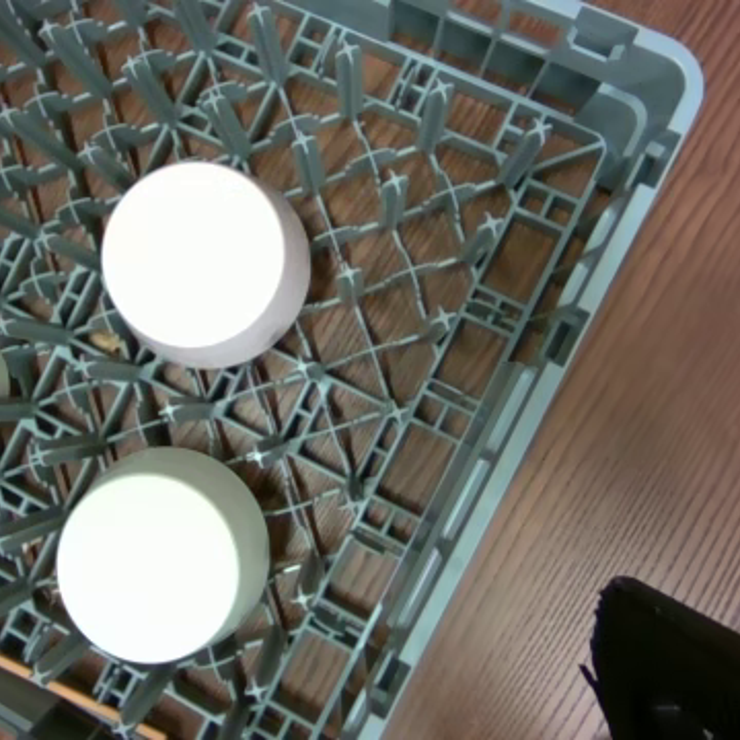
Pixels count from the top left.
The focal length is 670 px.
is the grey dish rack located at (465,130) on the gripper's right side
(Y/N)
Y
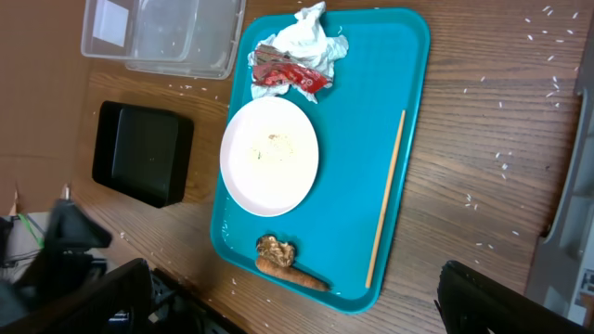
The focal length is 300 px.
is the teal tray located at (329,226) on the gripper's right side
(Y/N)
Y
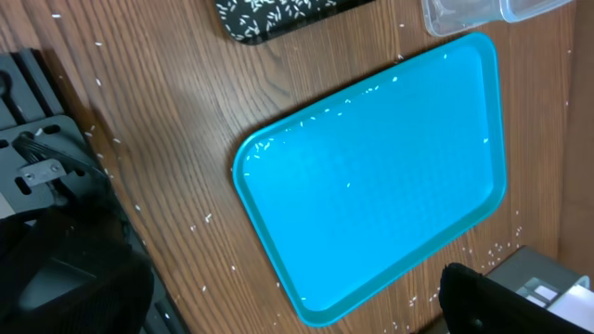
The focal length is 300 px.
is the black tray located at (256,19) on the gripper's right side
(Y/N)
N
